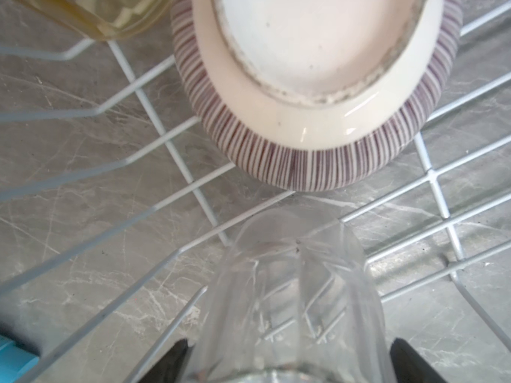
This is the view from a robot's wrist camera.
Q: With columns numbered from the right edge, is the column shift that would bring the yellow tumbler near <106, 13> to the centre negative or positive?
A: Negative
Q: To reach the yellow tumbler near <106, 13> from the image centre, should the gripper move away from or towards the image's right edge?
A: Away from
